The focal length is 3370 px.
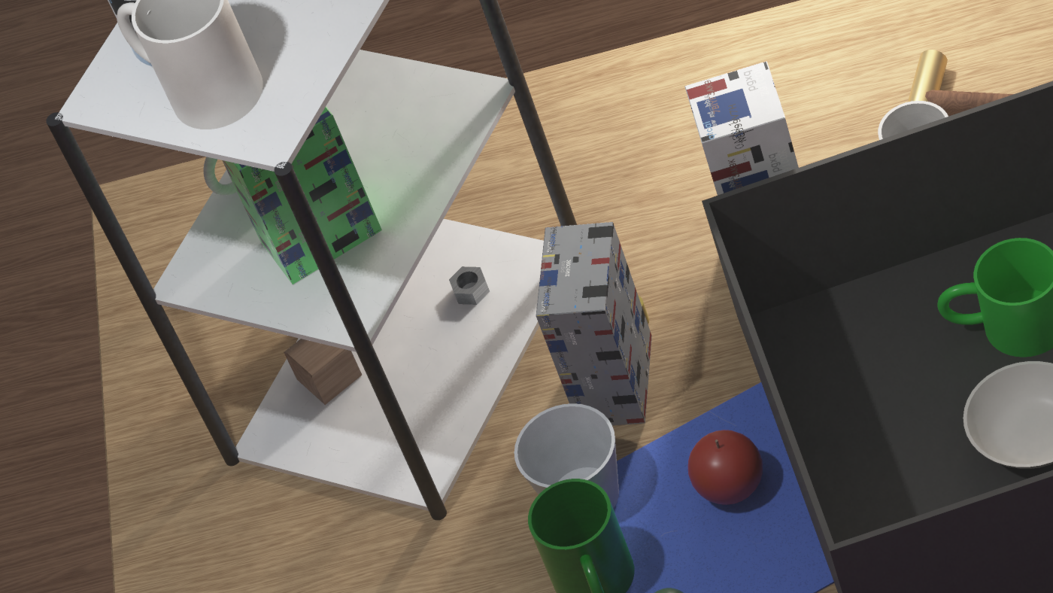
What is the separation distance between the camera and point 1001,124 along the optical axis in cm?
299.0

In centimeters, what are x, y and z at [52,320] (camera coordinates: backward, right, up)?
(-446.4, -62.8, -3.1)

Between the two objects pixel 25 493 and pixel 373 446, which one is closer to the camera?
pixel 373 446

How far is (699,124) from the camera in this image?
117.76 inches

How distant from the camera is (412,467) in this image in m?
2.98

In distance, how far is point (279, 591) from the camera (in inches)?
119.72

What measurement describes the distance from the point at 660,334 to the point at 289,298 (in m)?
0.39

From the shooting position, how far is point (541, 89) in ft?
10.98

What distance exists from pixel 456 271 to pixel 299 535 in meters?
0.31

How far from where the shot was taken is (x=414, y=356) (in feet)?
10.38

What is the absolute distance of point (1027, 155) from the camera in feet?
9.94

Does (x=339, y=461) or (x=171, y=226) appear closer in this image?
(x=339, y=461)

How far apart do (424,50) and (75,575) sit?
0.91 meters

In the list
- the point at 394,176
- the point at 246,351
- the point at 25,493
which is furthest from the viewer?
the point at 25,493

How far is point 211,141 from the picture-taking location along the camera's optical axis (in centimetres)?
271.8

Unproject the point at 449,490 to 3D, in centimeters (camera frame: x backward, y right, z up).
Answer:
(-306.1, -7.0, -17.6)
